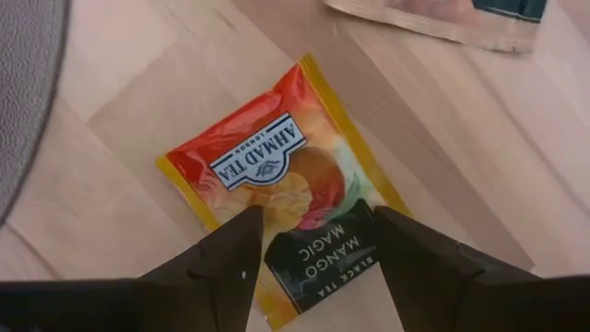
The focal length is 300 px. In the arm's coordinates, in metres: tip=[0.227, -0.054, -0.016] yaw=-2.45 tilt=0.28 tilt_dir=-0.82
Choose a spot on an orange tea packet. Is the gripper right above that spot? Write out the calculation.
Orange tea packet: pixel (277, 175)
Spot straight below the gripper: (321, 218)
Error right in the picture ≈ -0.016 m
Error up in the picture ≈ 0.017 m
Picture right, in the arm's axes = (cos(yaw), sin(yaw)) = (cos(-2.45), sin(-2.45)) = (-0.770, -0.638)
Picture up, in the arm's axes = (-sin(yaw), cos(yaw)) = (0.638, -0.770)
Move = error right × picture right + error up × picture up = -0.016 × (-0.770, -0.638) + 0.017 × (0.638, -0.770) = (0.023, -0.003) m
Target = tip + move = (0.227, -0.054) + (0.023, -0.003) = (0.250, -0.057) m
Length of the move = √(0.023² + (-0.003)²) = 0.023 m
Lined up (within 0.02 m)? 0.023 ≥ 0.02, so no
